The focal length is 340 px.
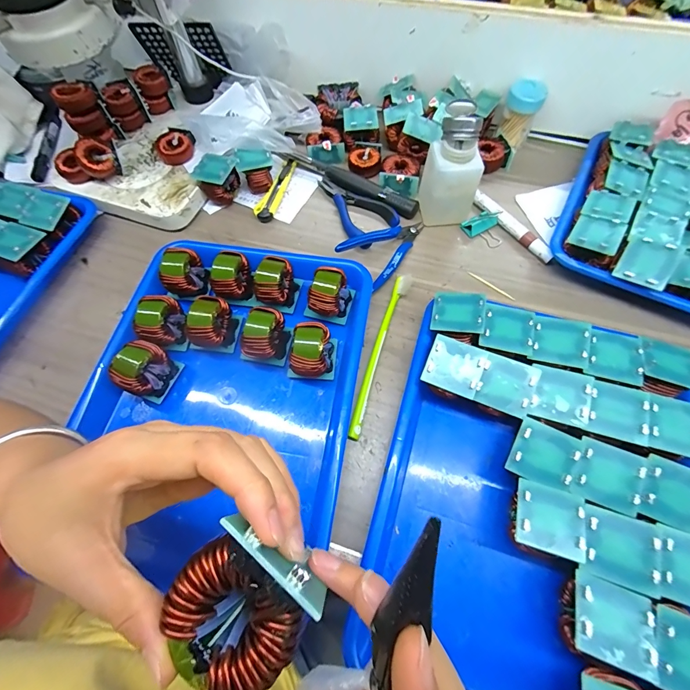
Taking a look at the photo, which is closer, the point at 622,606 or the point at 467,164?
the point at 622,606

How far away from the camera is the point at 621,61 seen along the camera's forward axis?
16.08 inches

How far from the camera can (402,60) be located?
47.0cm

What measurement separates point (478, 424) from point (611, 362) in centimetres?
12.4

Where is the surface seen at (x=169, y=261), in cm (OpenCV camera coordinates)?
(-18.5, -8.8, 36.1)

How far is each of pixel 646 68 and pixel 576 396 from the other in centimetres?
42.7

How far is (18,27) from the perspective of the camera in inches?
11.68

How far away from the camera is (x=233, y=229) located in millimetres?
443

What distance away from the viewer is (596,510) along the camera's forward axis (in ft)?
0.820

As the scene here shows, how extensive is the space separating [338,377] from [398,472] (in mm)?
106

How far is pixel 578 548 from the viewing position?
240mm

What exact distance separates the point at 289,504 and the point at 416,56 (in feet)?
1.872

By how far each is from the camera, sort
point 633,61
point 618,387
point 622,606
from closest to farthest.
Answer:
point 622,606 < point 618,387 < point 633,61

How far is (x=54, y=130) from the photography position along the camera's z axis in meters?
0.518

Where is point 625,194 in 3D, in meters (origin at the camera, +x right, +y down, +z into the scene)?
(0.317, -0.170, 0.386)

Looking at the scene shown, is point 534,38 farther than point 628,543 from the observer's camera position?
Yes

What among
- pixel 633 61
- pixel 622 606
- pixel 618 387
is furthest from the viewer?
pixel 633 61

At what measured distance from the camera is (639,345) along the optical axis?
0.304 meters

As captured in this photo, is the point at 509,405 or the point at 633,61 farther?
the point at 633,61

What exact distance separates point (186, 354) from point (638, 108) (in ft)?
2.072

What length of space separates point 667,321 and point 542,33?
0.367 m

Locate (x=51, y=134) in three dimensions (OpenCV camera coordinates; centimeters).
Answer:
(-44.1, -31.7, 51.4)

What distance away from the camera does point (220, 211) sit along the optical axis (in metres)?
0.457
